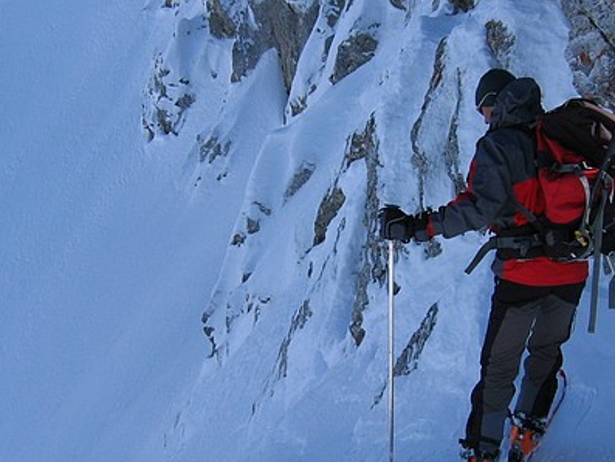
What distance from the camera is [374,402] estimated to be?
319 inches

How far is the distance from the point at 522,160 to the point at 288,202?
38.5 feet

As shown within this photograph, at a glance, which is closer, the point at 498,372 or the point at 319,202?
the point at 498,372

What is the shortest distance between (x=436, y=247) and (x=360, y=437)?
2469 millimetres

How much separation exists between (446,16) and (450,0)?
199mm

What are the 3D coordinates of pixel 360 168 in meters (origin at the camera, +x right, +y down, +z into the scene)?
(0.75, -0.89, 11.82)

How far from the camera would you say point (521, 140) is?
180 inches

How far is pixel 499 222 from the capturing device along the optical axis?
4766 millimetres

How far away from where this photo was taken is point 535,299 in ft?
15.9

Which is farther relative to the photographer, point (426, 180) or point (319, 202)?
point (319, 202)

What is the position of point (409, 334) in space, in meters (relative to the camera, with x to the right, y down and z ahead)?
(1.02, 1.03, 8.31)

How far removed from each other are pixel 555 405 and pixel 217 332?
11.0m

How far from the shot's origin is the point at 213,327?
16.5 meters

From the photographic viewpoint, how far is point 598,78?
23.7 feet

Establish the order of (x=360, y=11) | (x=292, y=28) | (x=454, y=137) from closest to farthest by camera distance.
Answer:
(x=454, y=137), (x=360, y=11), (x=292, y=28)

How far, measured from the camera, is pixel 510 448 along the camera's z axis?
5.29 m

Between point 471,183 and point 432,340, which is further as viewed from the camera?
point 432,340

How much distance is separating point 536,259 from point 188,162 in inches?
913

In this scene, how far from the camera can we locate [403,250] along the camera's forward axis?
9.39 m

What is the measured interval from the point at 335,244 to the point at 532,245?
6892 mm

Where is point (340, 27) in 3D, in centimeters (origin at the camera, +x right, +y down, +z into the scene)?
(68, -429, 1767)

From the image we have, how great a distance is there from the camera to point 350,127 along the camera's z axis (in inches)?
595

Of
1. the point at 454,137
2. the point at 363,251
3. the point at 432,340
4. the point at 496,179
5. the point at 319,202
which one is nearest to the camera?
the point at 496,179
